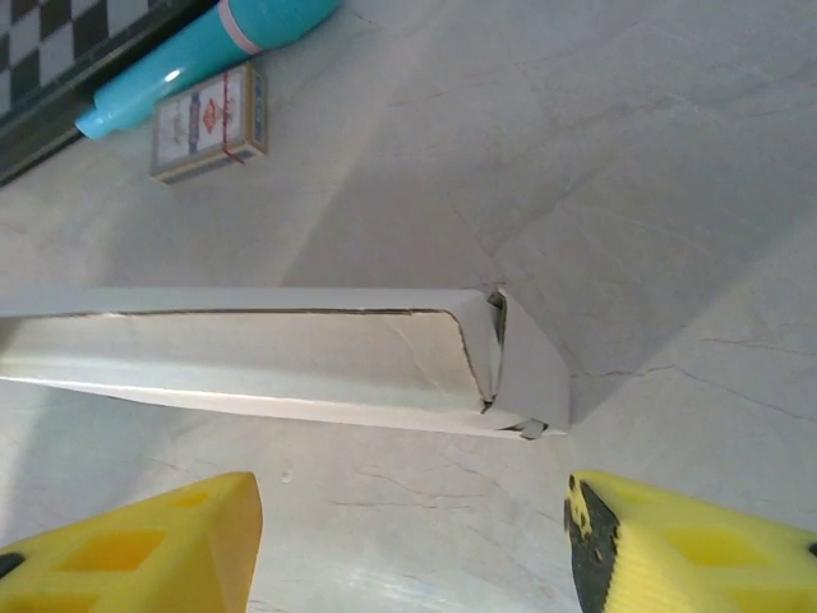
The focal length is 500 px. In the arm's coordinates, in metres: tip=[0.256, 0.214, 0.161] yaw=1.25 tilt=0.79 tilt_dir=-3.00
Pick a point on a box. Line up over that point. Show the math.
Box: pixel (199, 139)
Where the gripper would land: (545, 453)
Error right in the image: about -0.205 m
Error up in the image: about 0.198 m
Image right, in the arm's axes = (cos(yaw), sin(yaw)) = (cos(1.25), sin(1.25)) = (0.315, 0.949)
Image up, in the arm's axes = (-sin(yaw), cos(yaw)) = (-0.949, 0.315)
Move = error right * image right + error up * image up = -0.205 * (0.315, 0.949) + 0.198 * (-0.949, 0.315) = (-0.252, -0.132) m
Target = tip + move = (0.256, 0.214) + (-0.252, -0.132) = (0.004, 0.082) m
Length of the move = sqrt((-0.252)^2 + (-0.132)^2) = 0.284 m
Already lined up (within 0.02 m)? 0.284 >= 0.02, so no
